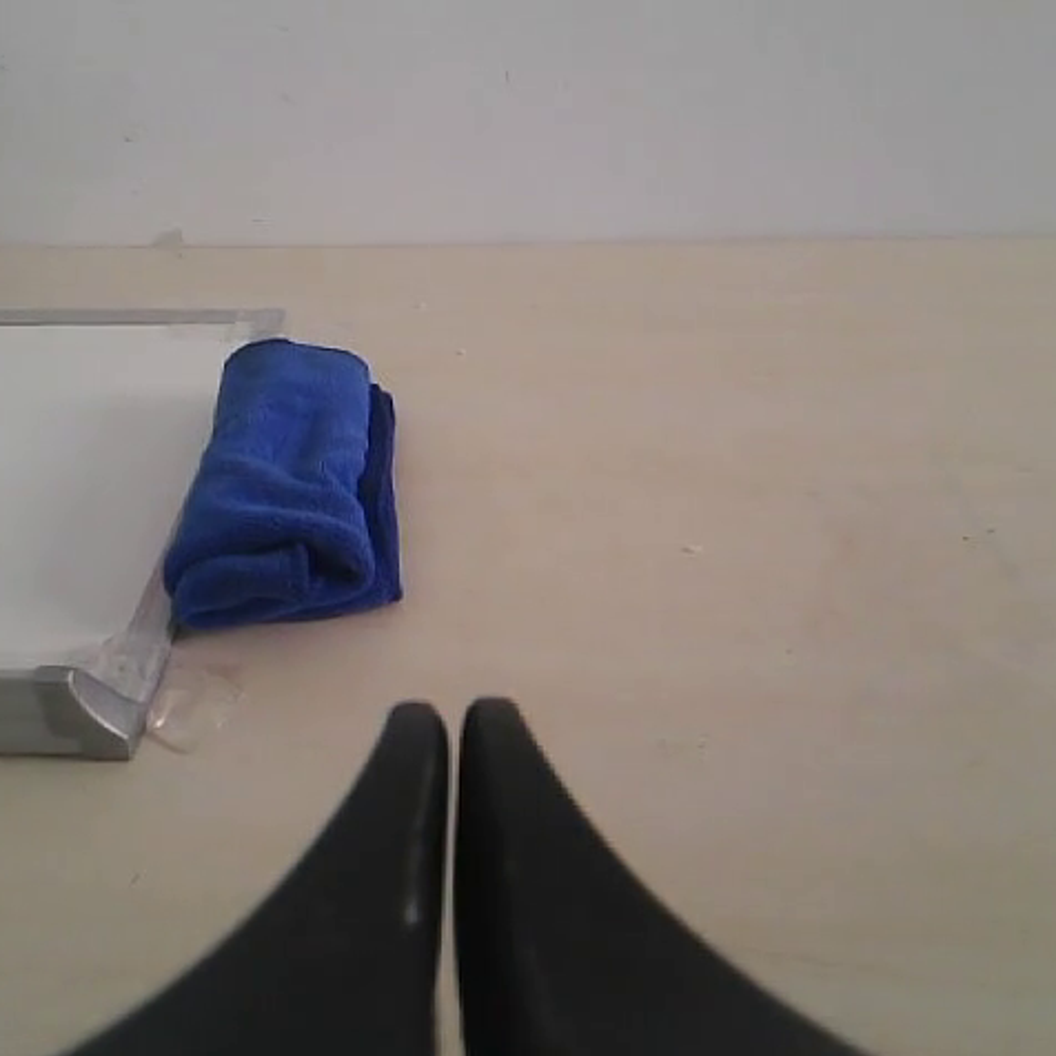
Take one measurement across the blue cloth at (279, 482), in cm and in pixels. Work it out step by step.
Actual size ≈ 8.1 cm
Opposite edges: (192, 486), (392, 478)
Apparent size = sqrt((392 - 192)^2 + (486 - 478)^2) = 200 px
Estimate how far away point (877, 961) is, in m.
0.283
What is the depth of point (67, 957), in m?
0.290
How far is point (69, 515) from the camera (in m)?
0.444
